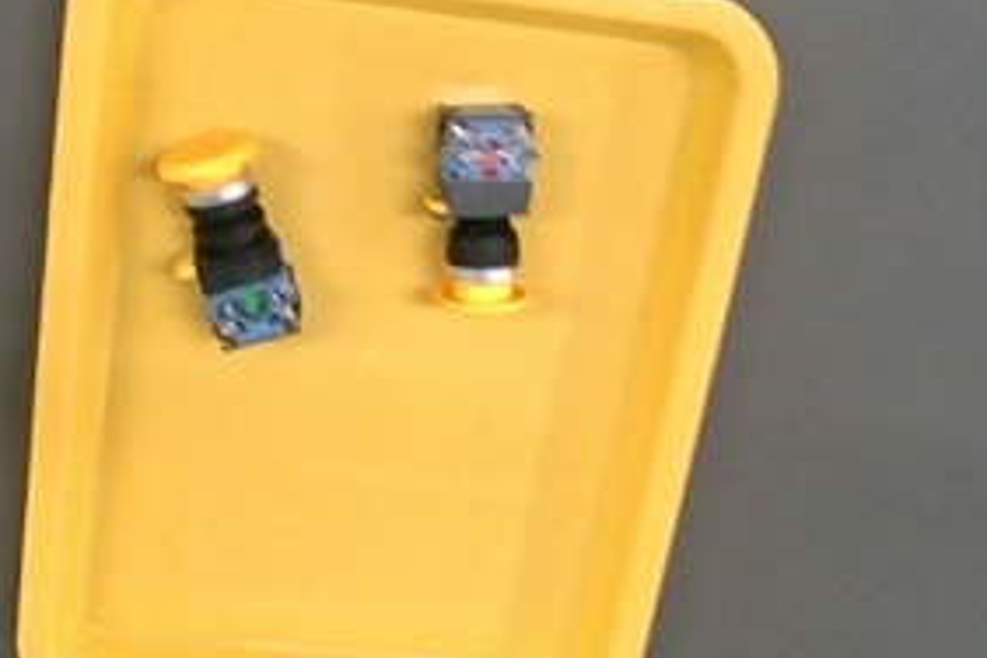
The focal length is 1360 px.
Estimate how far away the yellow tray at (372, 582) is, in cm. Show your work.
Physical size ≈ 26.7 cm
Edges: (41, 307), (708, 390)
Apparent size = √((708 - 41)² + (390 - 307)²) = 672 px
Depth = focal length · physical size / apparent size = 1360 · 26.7 / 672 = 54.0 cm
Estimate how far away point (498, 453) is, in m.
0.579
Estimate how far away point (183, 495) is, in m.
0.577
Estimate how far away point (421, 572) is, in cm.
59.5
